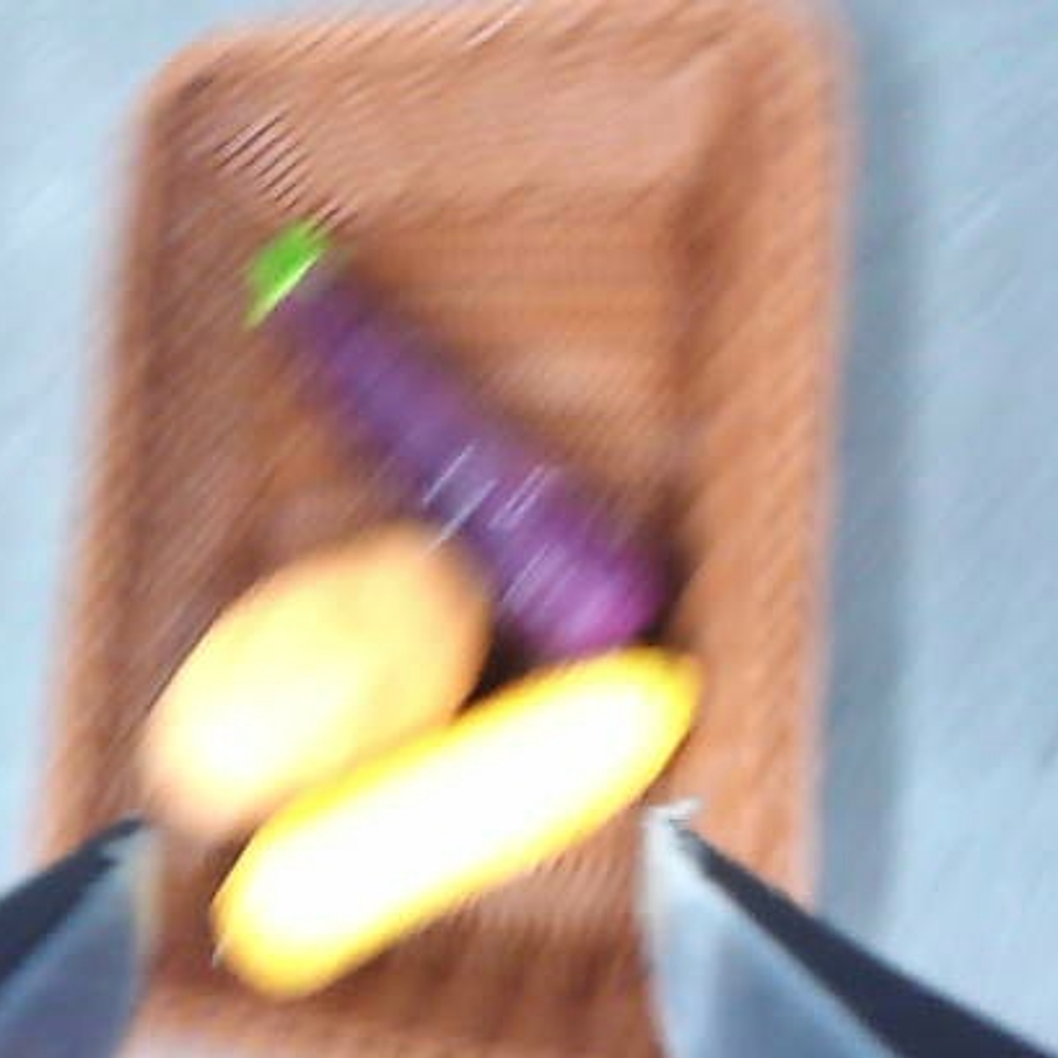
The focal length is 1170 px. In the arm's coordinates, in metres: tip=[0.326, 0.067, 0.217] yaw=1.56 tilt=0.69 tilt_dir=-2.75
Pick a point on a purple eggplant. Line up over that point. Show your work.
Purple eggplant: pixel (582, 584)
Where the gripper would land: (642, 891)
Offset right in the image ≈ -0.006 m
Offset up in the image ≈ 0.073 m
Image right, in the arm's axes = (cos(yaw), sin(yaw)) = (cos(1.56), sin(1.56)) = (0.011, 1.000)
Image up, in the arm's axes = (-sin(yaw), cos(yaw)) = (-1.000, 0.011)
Move = offset right × image right + offset up × image up = -0.006 × (0.011, 1.000) + 0.073 × (-1.000, 0.011) = (-0.073, -0.005) m
Goal = tip + move = (0.326, 0.067) + (-0.073, -0.005) = (0.253, 0.062) m
Distance to move = √((-0.073)² + (-0.005)²) = 0.073 m
Lined up already (within 0.02 m)? 0.073 ≥ 0.02, so no
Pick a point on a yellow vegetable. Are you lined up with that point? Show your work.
Yellow vegetable: pixel (493, 792)
Where the gripper would land: (642, 891)
Offset right in the image ≈ -0.029 m
Offset up in the image ≈ 0.023 m
Image right, in the arm's axes = (cos(yaw), sin(yaw)) = (cos(1.56), sin(1.56)) = (0.011, 1.000)
Image up, in the arm's axes = (-sin(yaw), cos(yaw)) = (-1.000, 0.011)
Move = offset right × image right + offset up × image up = -0.029 × (0.011, 1.000) + 0.023 × (-1.000, 0.011) = (-0.023, -0.029) m
Goal = tip + move = (0.326, 0.067) + (-0.023, -0.029) = (0.303, 0.038) m
Distance to move = √((-0.023)² + (-0.029)²) = 0.037 m
Lined up (within 0.02 m)? 0.037 ≥ 0.02, so no
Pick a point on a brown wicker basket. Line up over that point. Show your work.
Brown wicker basket: pixel (587, 188)
Where the gripper would land: (642, 891)
Offset right in the image ≈ -0.005 m
Offset up in the image ≈ 0.203 m
Image right, in the arm's axes = (cos(yaw), sin(yaw)) = (cos(1.56), sin(1.56)) = (0.011, 1.000)
Image up, in the arm's axes = (-sin(yaw), cos(yaw)) = (-1.000, 0.011)
Move = offset right × image right + offset up × image up = -0.005 × (0.011, 1.000) + 0.203 × (-1.000, 0.011) = (-0.203, -0.003) m
Goal = tip + move = (0.326, 0.067) + (-0.203, -0.003) = (0.123, 0.064) m
Distance to move = √((-0.203)² + (-0.003)²) = 0.203 m
Lined up already (within 0.02 m)? 0.203 ≥ 0.02, so no
